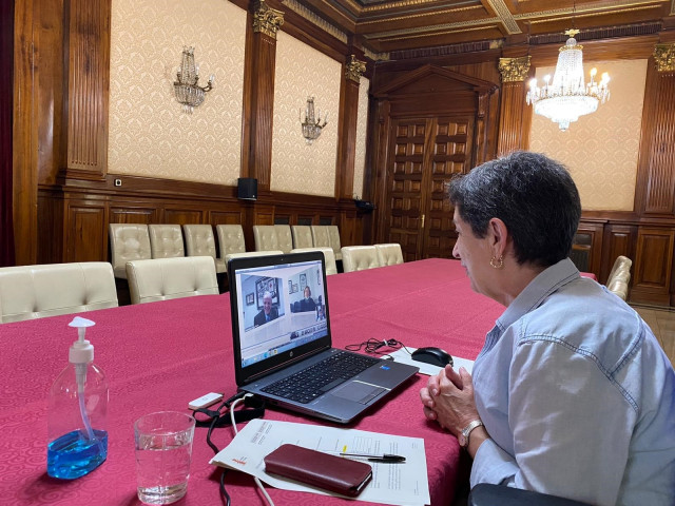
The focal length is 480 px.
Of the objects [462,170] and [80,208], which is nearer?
[80,208]

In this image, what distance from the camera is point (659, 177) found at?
6199 millimetres

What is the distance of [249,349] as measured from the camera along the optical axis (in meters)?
1.03

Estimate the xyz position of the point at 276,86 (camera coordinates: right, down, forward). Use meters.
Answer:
(-0.75, -2.07, 6.02)

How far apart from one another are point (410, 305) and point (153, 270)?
114 cm

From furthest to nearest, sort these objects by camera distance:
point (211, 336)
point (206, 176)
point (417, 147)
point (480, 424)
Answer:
point (417, 147) → point (206, 176) → point (211, 336) → point (480, 424)

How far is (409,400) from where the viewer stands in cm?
108

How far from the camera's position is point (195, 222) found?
17.0 feet

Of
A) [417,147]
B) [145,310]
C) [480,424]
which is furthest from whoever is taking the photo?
[417,147]

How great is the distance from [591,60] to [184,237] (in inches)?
226

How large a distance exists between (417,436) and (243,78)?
5.38m

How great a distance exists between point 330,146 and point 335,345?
596 cm

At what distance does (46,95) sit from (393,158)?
17.1 feet

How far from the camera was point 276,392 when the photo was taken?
3.25 ft

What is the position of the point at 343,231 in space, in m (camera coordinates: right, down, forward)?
(0.09, -0.33, 7.46)

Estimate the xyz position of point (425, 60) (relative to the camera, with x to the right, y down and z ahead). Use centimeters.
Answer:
(138, -301, 756)

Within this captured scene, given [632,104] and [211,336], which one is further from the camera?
[632,104]

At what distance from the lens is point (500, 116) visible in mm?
7020

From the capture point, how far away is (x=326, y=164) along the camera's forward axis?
23.2 ft

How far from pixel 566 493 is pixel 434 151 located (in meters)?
7.25

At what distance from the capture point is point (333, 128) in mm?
7156

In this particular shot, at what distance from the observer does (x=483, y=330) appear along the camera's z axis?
175 cm
